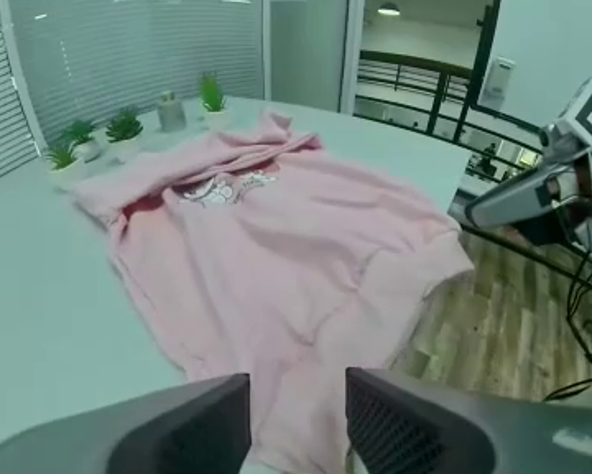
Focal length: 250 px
shirt visible?
=> yep
Estimate how far from the lens pixel column 249, row 50 is. Measure in mm. Answer in a sentence.
=> Relative to the camera, pixel column 249, row 50 sits at a depth of 1096 mm.
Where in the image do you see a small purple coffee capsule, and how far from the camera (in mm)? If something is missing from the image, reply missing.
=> missing
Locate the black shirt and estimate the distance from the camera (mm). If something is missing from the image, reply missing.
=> missing
What distance separates pixel column 293, row 37 from the camera? Measure in mm. Answer in a sentence.
=> Seen from the camera, pixel column 293, row 37 lies at a depth of 1482 mm.
